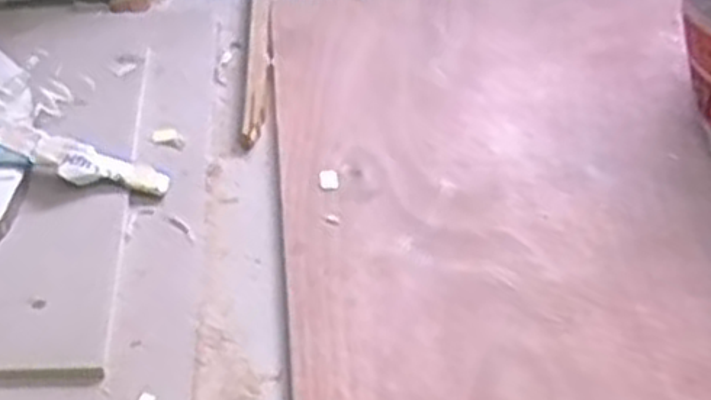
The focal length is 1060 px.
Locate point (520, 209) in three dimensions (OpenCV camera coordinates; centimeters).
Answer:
(15.1, 0.8, 98.1)

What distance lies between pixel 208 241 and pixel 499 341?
27.6 cm

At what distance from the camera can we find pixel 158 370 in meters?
0.852

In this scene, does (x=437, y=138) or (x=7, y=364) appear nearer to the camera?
(x=7, y=364)

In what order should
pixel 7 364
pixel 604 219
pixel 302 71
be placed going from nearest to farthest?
pixel 7 364 < pixel 604 219 < pixel 302 71

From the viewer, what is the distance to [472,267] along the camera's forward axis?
932 millimetres

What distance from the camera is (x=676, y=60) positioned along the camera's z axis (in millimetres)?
1121

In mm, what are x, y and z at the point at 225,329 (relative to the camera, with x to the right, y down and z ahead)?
(-109, 109, 892)

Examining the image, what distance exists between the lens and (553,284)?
90.6 cm

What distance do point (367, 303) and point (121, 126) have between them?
13.01 inches

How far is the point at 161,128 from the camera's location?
1.060 m

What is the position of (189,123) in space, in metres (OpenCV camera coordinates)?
(-0.168, -0.077, 1.067)

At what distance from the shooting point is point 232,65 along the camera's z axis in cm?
114.8

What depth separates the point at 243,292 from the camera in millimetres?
921

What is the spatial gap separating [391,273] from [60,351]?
0.287 metres

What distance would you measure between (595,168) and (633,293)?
16.3 cm

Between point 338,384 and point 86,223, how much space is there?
27.9 cm

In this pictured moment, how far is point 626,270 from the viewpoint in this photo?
916mm

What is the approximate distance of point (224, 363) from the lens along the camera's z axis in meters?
0.869

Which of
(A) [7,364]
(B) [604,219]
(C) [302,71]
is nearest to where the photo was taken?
(A) [7,364]

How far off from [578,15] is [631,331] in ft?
1.552

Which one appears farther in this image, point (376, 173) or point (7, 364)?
point (376, 173)
